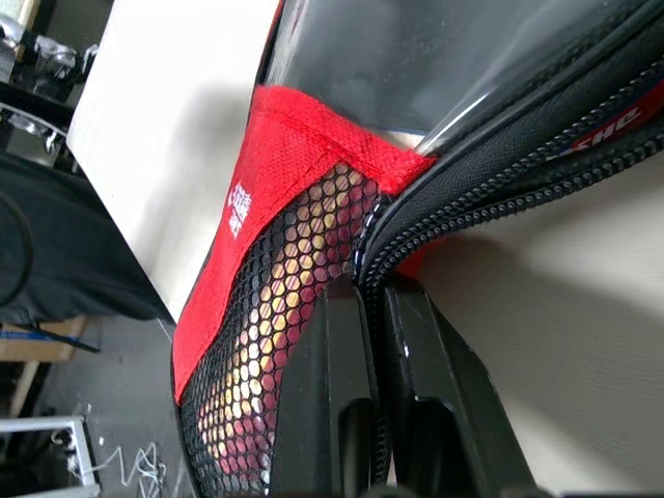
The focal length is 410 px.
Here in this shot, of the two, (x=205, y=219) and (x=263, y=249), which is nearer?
(x=263, y=249)

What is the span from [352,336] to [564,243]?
0.064 m

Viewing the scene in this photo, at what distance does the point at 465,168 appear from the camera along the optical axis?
0.070 meters

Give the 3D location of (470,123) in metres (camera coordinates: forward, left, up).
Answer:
(0.075, -0.027, 0.023)

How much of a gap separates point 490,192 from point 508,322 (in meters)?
0.050

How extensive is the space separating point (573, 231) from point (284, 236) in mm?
71

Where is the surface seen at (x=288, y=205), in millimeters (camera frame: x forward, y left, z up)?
(106, 10, 11)

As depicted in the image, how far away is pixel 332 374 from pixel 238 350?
56 mm

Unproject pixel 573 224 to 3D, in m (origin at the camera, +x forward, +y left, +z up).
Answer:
(0.099, -0.060, 0.006)

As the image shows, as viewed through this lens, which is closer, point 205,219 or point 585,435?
point 585,435

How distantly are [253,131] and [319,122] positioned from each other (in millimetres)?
28

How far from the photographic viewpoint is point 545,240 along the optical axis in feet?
0.336

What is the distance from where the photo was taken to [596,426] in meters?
0.091

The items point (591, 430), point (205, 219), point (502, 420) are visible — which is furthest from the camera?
point (205, 219)

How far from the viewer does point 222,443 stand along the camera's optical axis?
0.112 meters

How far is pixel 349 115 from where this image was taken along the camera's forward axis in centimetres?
11.0

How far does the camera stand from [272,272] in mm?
108

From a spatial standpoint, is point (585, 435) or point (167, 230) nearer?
point (585, 435)

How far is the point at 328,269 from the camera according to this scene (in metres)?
0.096

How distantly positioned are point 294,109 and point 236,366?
0.236 ft

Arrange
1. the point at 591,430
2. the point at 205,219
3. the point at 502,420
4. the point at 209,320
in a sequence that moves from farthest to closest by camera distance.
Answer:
the point at 205,219
the point at 209,320
the point at 591,430
the point at 502,420

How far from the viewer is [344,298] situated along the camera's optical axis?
0.079 m

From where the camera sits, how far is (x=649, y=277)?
0.088 m
